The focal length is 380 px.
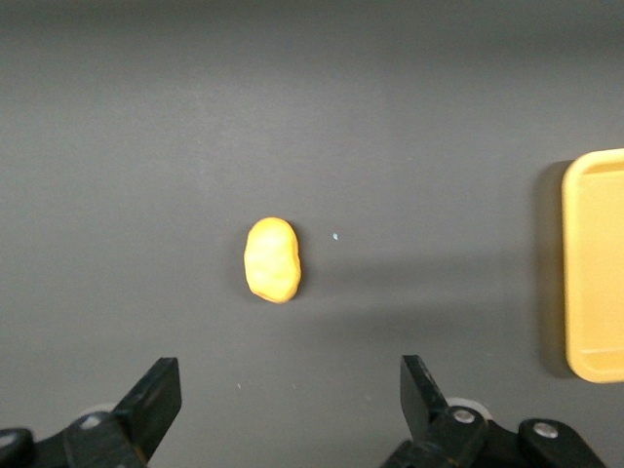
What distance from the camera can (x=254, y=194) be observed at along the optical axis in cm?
43.5

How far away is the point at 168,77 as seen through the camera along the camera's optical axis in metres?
0.421

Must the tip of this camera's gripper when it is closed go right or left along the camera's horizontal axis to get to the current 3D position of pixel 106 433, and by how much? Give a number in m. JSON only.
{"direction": "left", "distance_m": 0.045}

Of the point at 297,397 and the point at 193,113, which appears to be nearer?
the point at 193,113

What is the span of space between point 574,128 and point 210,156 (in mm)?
415

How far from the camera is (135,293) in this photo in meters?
0.446

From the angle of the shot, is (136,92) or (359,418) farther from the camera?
(359,418)

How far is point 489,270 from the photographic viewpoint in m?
0.441

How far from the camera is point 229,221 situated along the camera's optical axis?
438 mm

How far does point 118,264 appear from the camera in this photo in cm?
44.2

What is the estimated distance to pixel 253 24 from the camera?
0.415m

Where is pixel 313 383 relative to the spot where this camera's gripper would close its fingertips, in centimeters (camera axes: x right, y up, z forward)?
(0.8, -11.4, 29.3)

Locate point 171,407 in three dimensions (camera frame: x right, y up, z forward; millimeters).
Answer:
(-55, -64, 143)

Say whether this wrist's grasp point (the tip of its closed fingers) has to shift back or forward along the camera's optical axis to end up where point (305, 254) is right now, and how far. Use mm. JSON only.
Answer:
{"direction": "forward", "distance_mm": 278}

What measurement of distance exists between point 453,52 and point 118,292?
0.475 meters

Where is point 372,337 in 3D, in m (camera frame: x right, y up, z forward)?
(0.069, -0.119, 0.451)

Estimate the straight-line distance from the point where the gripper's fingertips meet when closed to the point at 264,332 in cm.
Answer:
29.6

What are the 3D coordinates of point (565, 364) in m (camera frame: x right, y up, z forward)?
(0.302, -0.152, 0.452)

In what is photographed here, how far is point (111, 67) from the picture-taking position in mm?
420

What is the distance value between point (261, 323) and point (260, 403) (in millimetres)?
101

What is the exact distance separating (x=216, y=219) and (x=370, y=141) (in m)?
0.198

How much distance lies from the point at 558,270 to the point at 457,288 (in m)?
0.119

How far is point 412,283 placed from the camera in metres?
0.444

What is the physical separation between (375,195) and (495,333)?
220 mm

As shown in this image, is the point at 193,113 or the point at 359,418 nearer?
the point at 193,113
